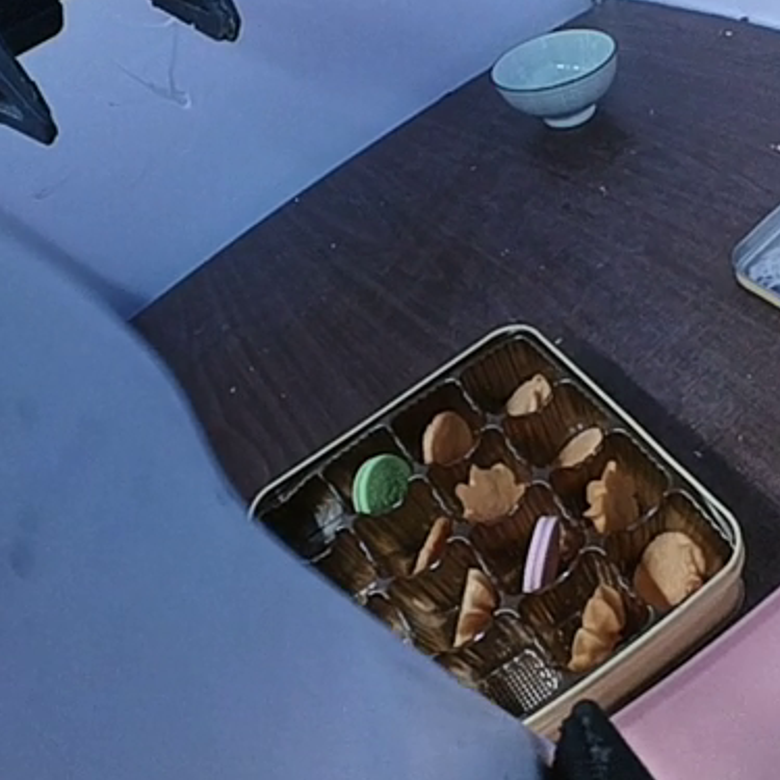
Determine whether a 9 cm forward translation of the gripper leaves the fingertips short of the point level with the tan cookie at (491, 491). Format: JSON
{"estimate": true}
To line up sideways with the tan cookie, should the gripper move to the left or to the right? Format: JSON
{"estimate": "right"}
